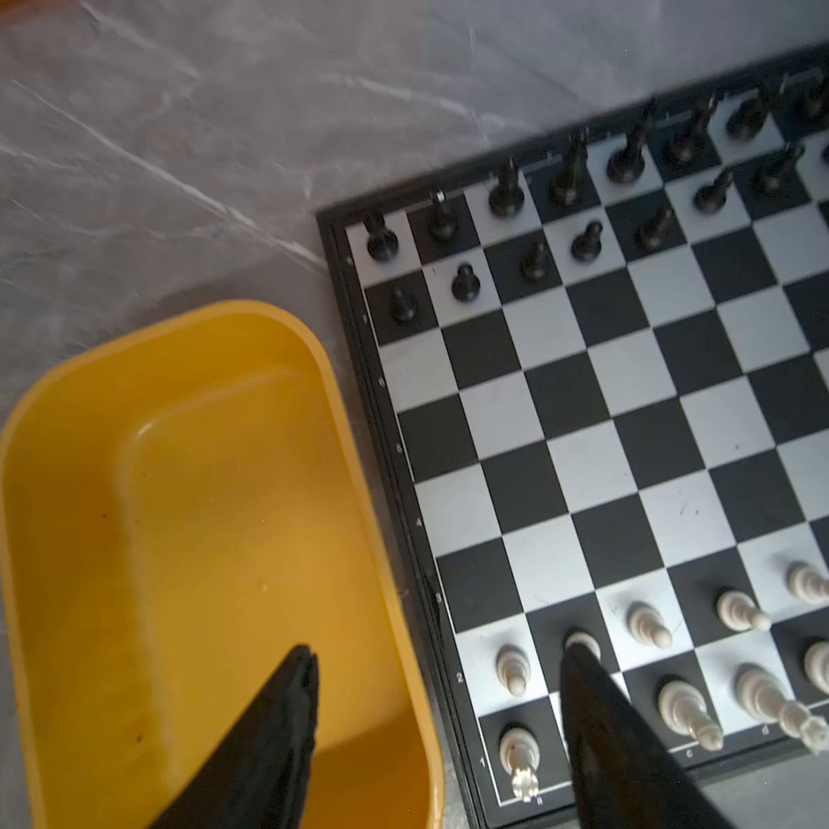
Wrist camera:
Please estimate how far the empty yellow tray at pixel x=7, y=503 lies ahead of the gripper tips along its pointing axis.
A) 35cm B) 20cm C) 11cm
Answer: C
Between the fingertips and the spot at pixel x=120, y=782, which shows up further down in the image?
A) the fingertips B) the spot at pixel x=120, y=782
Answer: B
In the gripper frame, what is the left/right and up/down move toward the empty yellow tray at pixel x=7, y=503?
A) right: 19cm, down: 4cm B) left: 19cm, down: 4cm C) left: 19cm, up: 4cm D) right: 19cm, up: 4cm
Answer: B
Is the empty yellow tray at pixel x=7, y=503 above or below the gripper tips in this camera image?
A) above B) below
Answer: A
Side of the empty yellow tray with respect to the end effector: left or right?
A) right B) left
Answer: B
